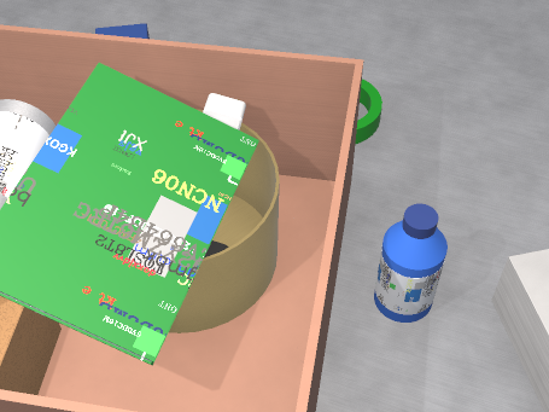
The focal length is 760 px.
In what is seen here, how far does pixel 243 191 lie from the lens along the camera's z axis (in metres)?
0.834

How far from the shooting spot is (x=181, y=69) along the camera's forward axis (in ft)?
2.564

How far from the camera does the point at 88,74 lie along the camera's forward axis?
2.653ft

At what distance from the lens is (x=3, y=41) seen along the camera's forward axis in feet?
2.609

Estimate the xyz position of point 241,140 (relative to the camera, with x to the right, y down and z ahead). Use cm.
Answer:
(-3.1, -6.1, 71.6)

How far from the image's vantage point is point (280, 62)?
75.3cm

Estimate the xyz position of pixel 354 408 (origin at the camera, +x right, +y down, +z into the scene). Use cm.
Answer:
(7.3, 18.6, 68.6)

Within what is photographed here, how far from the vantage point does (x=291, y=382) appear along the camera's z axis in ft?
2.300

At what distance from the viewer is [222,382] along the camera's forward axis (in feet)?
2.303

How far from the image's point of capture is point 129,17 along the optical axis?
107.8 cm

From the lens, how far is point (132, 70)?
794 millimetres

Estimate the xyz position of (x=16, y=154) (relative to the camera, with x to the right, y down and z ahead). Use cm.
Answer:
(-23.2, -4.6, 67.9)
